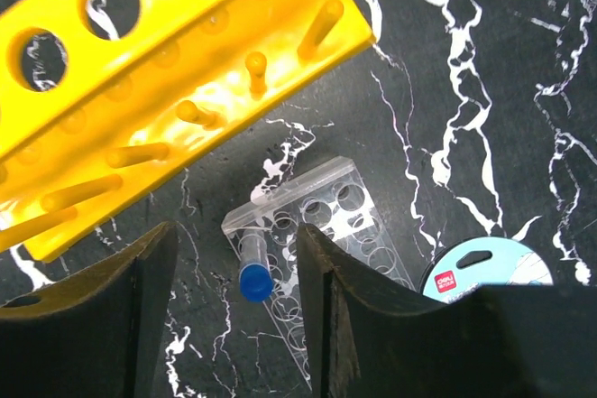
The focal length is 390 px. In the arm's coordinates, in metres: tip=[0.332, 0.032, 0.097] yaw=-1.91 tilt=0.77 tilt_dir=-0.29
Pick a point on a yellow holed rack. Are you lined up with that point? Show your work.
Yellow holed rack: pixel (234, 39)
Spot straight below the gripper: (246, 200)
Error right in the picture ≈ -0.006 m
Error up in the picture ≈ 0.088 m
Picture right, in the arm's axes = (cos(yaw), sin(yaw)) = (cos(-1.91), sin(-1.91)) = (-0.333, -0.943)
Picture up, in the arm's axes = (-sin(yaw), cos(yaw)) = (0.943, -0.333)
Move = error right · picture right + error up · picture up = -0.006 · (-0.333, -0.943) + 0.088 · (0.943, -0.333) = (0.085, -0.024) m
Target = tip + move = (0.332, 0.032) + (0.085, -0.024) = (0.417, 0.008) m
Length of the move = √(0.085² + (-0.024)²) = 0.088 m
Lined up (within 0.02 m)? 0.088 ≥ 0.02, so no
